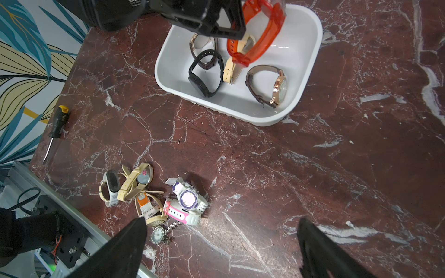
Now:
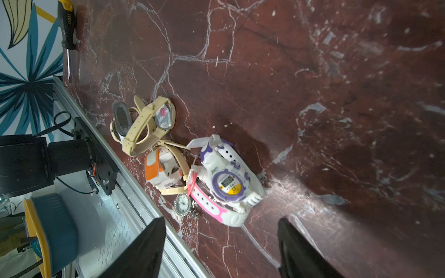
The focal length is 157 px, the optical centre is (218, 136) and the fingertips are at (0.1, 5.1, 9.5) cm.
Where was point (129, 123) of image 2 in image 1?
[118, 182]
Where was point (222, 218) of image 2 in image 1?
[186, 220]
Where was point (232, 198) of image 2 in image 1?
[190, 206]
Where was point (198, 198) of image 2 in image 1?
[171, 213]
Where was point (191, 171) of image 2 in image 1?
[166, 201]
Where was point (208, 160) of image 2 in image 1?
[177, 189]
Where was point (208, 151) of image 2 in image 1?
[177, 184]
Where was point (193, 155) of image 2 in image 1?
[165, 196]
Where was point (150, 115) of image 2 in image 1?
[137, 173]
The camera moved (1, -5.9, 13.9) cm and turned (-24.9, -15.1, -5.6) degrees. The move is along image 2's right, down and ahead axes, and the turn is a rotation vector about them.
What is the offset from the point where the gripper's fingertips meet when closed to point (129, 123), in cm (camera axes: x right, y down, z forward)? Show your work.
In image 1: (118, 182)
Lens distortion: small
Without the rotation = (118, 182) rotated by (24.9, 15.1, 5.6) degrees = (170, 104)
Disparity in x = 170 - 129 = 41 px
Pixels from centre = 170 - 218 = -48 px
Depth = (focal length × move right - pixels from centre × move ahead) / disparity = (157 × 1 - (-48) × 13.9) / 41 = (157 - (-667.2)) / 41 = 824.2 / 41 = 20.1 cm
Right of the camera = (x - centre x) × depth / focal length = (129 - 218) × 20.1 / 157 = -11.4 cm
Down from the camera = (y - centre y) × depth / focal length = (123 - 136) × 20.1 / 157 = -1.7 cm
From the fingertips = (right, down, depth) - fingertips = (-11.4, -1.7, 20.1) - (0.1, 5.1, 9.5) = (-11.5, -6.8, 10.6) cm
Between the fingers? no
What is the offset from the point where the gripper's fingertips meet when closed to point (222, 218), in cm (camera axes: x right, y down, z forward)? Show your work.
In image 1: (186, 220)
Lens distortion: small
Without the rotation = (186, 220) rotated by (24.9, 15.1, 5.6) degrees = (226, 143)
Disparity in y = 143 - 218 = -75 px
Pixels from centre = 143 - 136 = 7 px
Depth = (focal length × move down - pixels from centre × move ahead) / disparity = (157 × (-5.9) - 7 × 13.9) / (-75) = (-926.3 - 97.3) / (-75) = -1023.6 / (-75) = 13.6 cm
Right of the camera ≈ 0.4 cm
Down from the camera ≈ 6.6 cm
From the fingertips = (right, down, depth) - fingertips = (0.4, 6.6, 13.6) - (0.1, 5.1, 9.5) = (0.3, 1.5, 4.1) cm
Between the fingers? no
